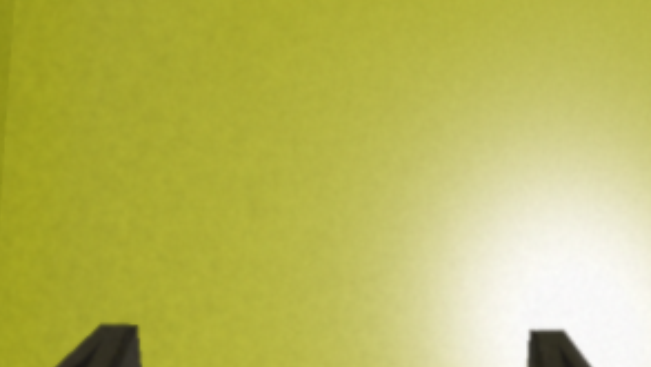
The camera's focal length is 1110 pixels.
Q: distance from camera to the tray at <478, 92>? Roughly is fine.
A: 8 in
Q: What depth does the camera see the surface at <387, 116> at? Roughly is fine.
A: 8 in
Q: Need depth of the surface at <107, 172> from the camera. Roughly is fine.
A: 9 in
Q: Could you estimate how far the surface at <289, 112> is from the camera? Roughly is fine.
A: 8 in
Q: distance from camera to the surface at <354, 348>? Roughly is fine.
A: 9 in
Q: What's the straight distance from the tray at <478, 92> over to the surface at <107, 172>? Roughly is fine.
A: 3 in
